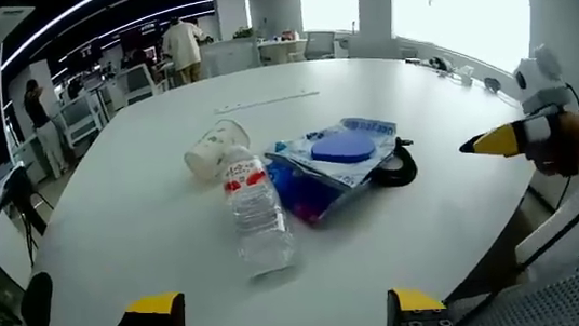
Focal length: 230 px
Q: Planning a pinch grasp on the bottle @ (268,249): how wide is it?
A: 44 mm
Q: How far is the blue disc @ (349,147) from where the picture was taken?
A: 284 mm
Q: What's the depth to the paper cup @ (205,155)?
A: 294 mm
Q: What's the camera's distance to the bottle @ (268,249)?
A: 203 mm
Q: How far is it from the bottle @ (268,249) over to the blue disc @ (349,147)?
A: 170 mm
